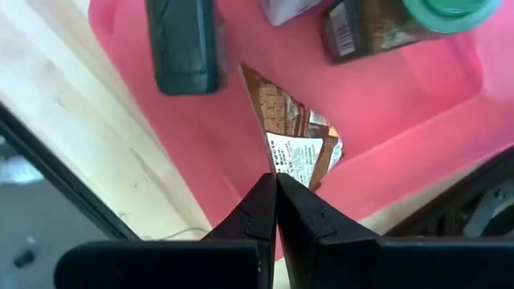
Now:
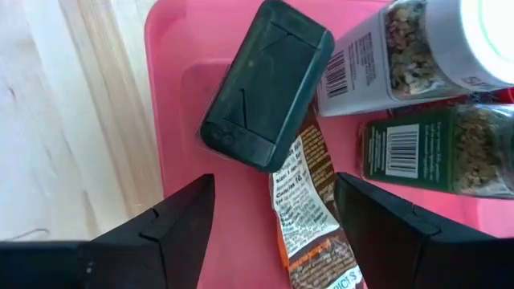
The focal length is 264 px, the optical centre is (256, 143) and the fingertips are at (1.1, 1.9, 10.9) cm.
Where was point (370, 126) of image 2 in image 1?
[323, 16]
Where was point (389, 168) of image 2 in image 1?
[341, 49]
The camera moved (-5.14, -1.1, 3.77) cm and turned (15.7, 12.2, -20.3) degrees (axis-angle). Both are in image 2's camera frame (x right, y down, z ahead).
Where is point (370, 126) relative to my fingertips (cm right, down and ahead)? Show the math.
Match in image 1: (323, 16)
Lens distortion: small
Without the rotation = (323, 16) rotated by (-15.7, -12.2, 20.3) degrees = (287, 116)
Disparity in x = 287 − 370 = -83 px
Pixels from centre = 287 − 256 = 31 px
Depth = (focal length × move right − pixels from centre × move ahead) ÷ disparity = (264 × (-5.14) − 31 × 3.77) ÷ (-83) = (-1356.96 − 116.87) ÷ (-83) = -1473.83 ÷ (-83) = 17.8 cm
Right of the camera = (x − centre x) × depth ÷ focal length = (370 − 256) × 17.8 ÷ 264 = 7.7 cm
Down from the camera = (y − centre y) × depth ÷ focal length = (126 − 143) × 17.8 ÷ 264 = -1.1 cm
Offset = (right, down, depth) − fingertips = (7.7, -1.1, 17.8) − (1.1, 1.9, 10.9) = (6.6, -3.0, 6.9) cm
Is that point where the fingertips would close? no
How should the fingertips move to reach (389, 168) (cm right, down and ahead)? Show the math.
Match in image 1: (341, 49)
Lens distortion: small
Without the rotation = (341, 49) rotated by (-15.7, -12.2, 20.3) degrees = (293, 149)
Disparity in x = 293 − 389 = -96 px
Pixels from centre = 293 − 256 = 37 px
Depth = (focal length × move right − pixels from centre × move ahead) ÷ disparity = (264 × (-5.14) − 37 × 3.77) ÷ (-96) = (-1356.96 − 139.49) ÷ (-96) = -1496.45 ÷ (-96) = 15.6 cm
Right of the camera = (x − centre x) × depth ÷ focal length = (389 − 256) × 15.6 ÷ 264 = 7.9 cm
Down from the camera = (y − centre y) × depth ÷ focal length = (168 − 143) × 15.6 ÷ 264 = 1.5 cm
Offset = (right, down, depth) − fingertips = (7.9, 1.5, 15.6) − (1.1, 1.9, 10.9) = (6.8, -0.4, 4.7) cm
Is that point where the fingertips would close? no
